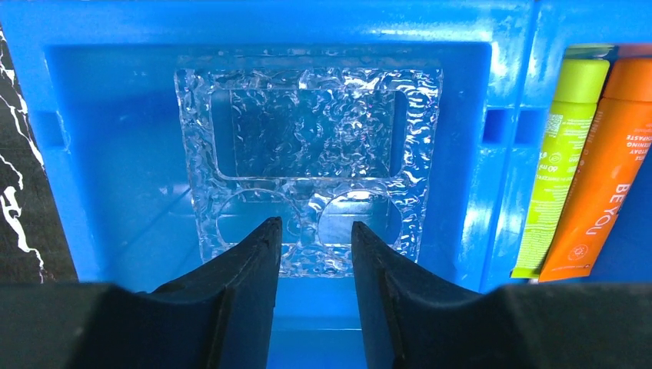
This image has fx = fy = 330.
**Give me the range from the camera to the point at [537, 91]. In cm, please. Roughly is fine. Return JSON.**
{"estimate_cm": 10}

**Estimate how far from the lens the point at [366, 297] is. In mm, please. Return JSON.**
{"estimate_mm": 102}

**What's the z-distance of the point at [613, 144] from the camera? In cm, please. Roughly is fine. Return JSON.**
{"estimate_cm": 19}

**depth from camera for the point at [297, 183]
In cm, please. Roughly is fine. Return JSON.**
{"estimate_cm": 14}

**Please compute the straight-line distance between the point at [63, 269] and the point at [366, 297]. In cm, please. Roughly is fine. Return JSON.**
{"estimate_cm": 26}

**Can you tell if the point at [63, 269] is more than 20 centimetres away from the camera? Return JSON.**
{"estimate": true}

